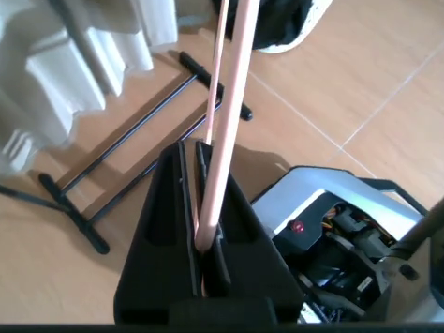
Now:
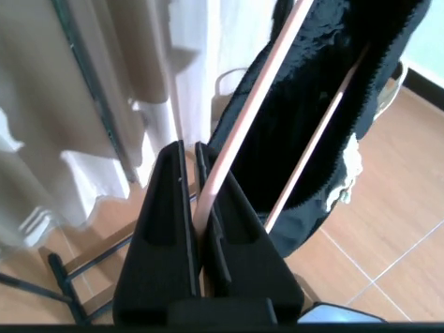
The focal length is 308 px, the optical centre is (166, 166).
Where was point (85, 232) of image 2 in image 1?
[69, 148]
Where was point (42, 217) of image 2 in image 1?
[23, 140]
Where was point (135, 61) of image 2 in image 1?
out of view
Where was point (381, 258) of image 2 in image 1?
[347, 126]
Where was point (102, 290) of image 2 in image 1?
[96, 198]
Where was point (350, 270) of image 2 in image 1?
[321, 141]
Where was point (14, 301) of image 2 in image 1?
[16, 221]
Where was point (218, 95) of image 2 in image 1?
out of view
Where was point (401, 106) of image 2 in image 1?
out of view
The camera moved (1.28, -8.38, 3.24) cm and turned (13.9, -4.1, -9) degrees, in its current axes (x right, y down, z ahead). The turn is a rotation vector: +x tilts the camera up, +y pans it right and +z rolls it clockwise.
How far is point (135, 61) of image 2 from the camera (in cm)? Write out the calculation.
In image 1: out of view, so can't triangulate
Depth ≈ 84.1 cm
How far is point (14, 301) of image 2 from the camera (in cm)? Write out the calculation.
In image 1: (16, 221)
Lens distortion: small
Corrected for the turn = (16, 221) rotated by (-13.9, 4.1, 9) degrees = (21, 275)
Shift in y = 275 - 301 = -26 px
Pixels from centre = 275 - 166 = 109 px
Depth = (focal length * move down - pixels from centre * move ahead) / shift = (308 * (-8.38) - 109 * 3.24) / (-26) = (-2581.04 - 353.16) / (-26) = -2934.2 / (-26) = 112.9 cm
